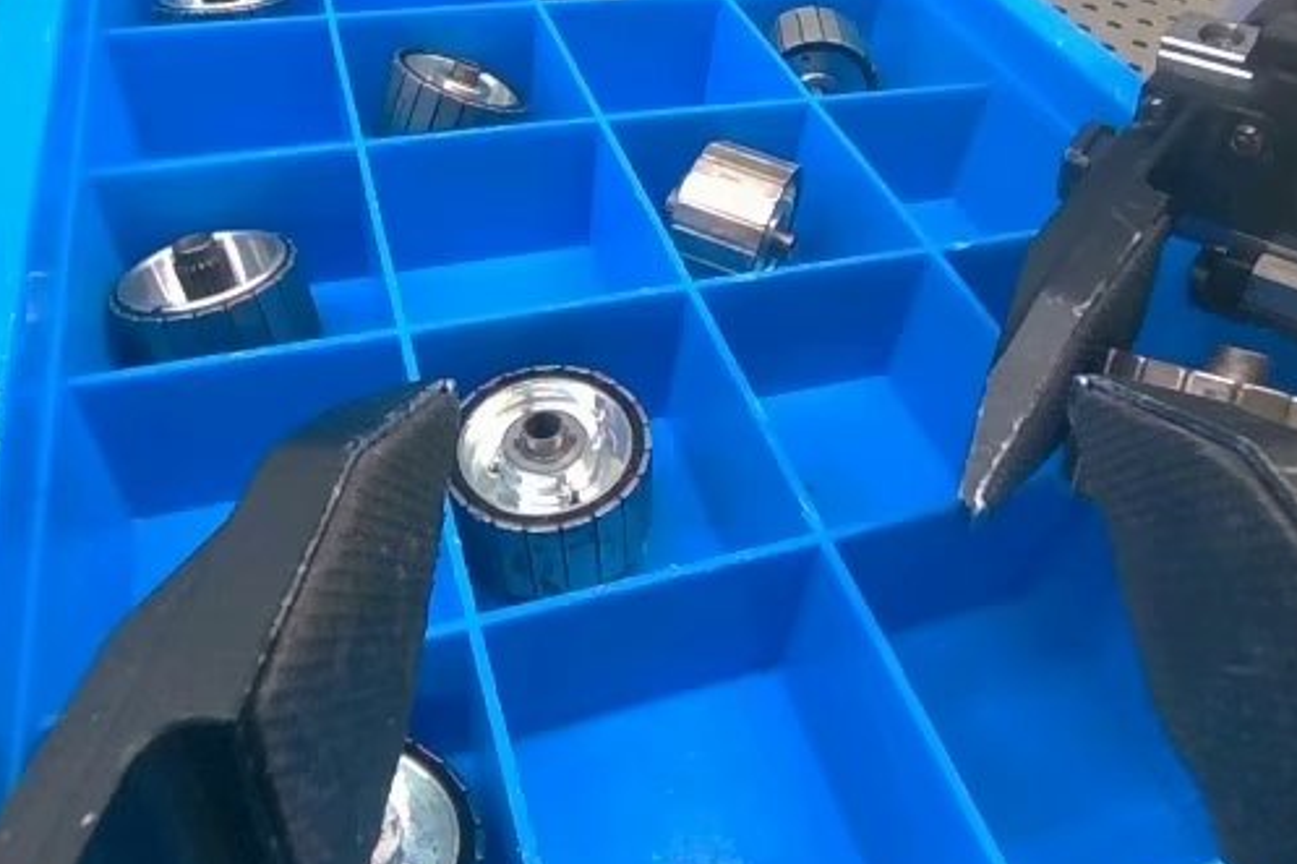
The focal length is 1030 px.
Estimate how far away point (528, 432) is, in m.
0.171
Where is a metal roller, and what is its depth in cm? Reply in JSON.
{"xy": [225, 288], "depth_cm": 19.2}
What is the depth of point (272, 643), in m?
0.062
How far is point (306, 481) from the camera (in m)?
0.075
